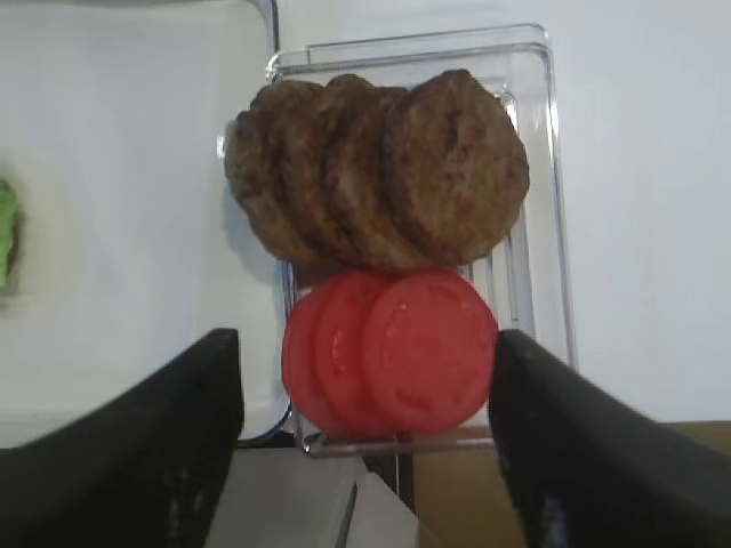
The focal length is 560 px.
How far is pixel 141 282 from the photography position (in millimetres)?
314

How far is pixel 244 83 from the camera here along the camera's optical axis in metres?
0.311

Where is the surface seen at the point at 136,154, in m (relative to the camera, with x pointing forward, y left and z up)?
(0.314, 0.130, 0.057)

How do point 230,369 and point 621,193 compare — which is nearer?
point 230,369

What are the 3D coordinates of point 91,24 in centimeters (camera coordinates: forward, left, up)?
(31.2, 15.4, 12.9)

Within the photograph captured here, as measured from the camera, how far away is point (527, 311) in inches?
12.06

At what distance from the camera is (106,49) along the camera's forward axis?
1.025 ft

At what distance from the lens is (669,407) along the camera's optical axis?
11.91 inches

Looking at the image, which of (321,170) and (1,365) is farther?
(1,365)

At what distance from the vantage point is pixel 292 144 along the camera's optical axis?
0.789 feet

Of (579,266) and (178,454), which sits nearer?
(178,454)

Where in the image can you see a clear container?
(531, 206)

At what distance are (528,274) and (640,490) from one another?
0.829 ft

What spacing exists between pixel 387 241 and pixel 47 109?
0.212m

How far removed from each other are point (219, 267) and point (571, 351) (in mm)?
199

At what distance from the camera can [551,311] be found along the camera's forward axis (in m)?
0.306

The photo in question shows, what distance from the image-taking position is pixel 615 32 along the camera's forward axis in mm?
305

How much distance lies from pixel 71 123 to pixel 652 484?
336mm
